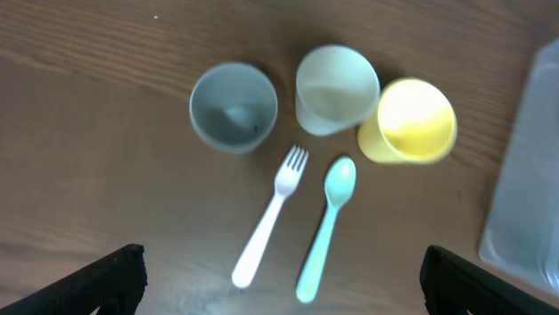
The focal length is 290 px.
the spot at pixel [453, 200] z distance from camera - 13.6 in.
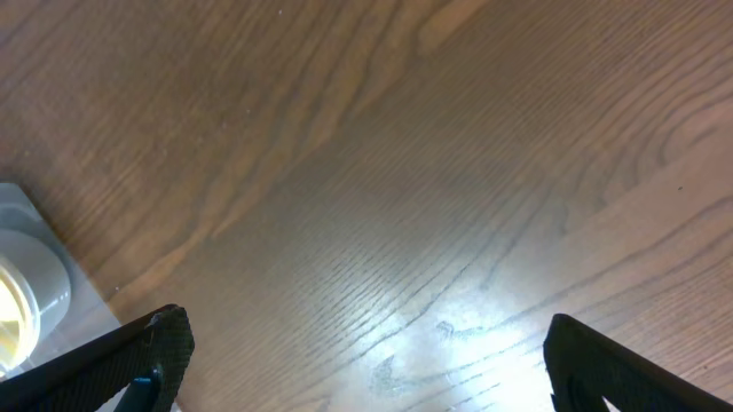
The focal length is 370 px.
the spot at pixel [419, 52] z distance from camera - 10.7 in.
